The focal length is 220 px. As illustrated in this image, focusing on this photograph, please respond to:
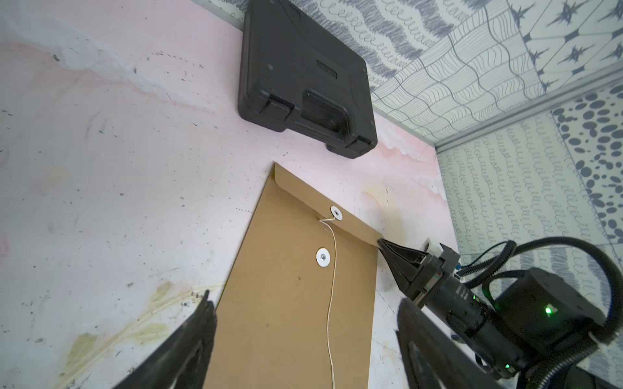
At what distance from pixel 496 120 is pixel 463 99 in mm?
172

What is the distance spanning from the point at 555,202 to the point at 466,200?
188 mm

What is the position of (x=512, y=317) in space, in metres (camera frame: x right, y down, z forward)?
(0.232, 0.136, 0.247)

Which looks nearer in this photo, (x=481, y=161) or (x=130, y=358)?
(x=130, y=358)

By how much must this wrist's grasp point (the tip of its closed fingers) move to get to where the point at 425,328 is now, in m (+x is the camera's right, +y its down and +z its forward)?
(0.041, -0.005, -0.020)

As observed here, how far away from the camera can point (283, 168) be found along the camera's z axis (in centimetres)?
31.8

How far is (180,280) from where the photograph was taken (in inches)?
8.31

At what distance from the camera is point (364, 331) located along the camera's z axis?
1.074ft

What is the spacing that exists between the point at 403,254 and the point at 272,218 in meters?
0.220

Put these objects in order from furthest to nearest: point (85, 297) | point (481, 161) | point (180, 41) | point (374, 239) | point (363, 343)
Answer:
point (481, 161), point (374, 239), point (363, 343), point (180, 41), point (85, 297)

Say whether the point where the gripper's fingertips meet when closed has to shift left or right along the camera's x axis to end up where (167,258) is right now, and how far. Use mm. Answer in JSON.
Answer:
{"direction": "left", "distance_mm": 133}

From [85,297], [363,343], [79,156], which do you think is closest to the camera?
[85,297]

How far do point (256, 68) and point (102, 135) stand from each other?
0.166m

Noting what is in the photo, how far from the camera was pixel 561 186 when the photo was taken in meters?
0.534

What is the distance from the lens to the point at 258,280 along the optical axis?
10.00 inches

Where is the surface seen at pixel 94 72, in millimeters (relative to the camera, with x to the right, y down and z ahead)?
(-208, -107, 213)

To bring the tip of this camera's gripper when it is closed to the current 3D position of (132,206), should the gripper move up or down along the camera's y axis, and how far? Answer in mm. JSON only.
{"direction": "up", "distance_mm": 35}

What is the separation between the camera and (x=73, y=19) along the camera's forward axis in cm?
21.5

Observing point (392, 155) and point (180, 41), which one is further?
point (392, 155)

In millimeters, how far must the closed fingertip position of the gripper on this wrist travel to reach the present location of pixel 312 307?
213

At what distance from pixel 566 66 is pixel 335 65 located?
1.805 feet

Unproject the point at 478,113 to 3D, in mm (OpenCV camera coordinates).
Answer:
(487, -202, 622)

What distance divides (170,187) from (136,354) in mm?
137

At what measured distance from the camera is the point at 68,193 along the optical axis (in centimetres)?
18.1

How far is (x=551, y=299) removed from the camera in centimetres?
22.2

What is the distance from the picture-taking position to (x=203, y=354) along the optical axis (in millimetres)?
84
